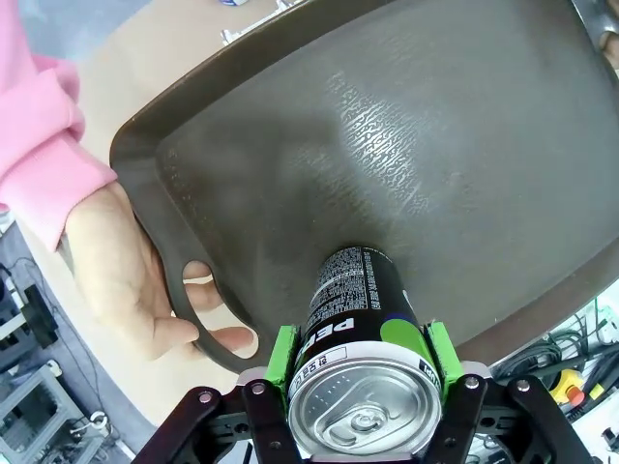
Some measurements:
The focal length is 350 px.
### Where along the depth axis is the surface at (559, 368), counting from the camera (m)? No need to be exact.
Close to 0.60 metres.

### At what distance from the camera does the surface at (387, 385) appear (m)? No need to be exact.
Around 0.10 metres.

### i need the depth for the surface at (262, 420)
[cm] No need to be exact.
Maybe 9 centimetres.

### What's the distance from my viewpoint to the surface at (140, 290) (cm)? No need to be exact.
Looks like 18 centimetres.

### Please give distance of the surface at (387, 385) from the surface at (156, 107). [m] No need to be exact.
Around 0.20 metres.

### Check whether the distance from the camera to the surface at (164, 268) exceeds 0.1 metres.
yep

